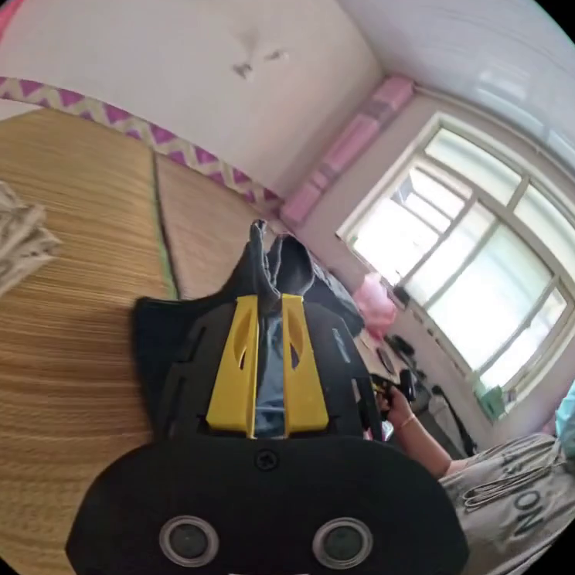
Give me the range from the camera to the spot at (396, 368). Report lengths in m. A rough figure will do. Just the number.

1.34

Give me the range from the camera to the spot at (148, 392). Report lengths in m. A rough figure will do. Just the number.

0.29

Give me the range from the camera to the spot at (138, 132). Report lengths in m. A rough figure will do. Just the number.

1.32

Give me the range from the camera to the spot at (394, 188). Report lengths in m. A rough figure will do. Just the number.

2.19

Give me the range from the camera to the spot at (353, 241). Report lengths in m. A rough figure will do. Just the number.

2.39

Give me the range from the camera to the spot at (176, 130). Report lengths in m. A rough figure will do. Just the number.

1.52

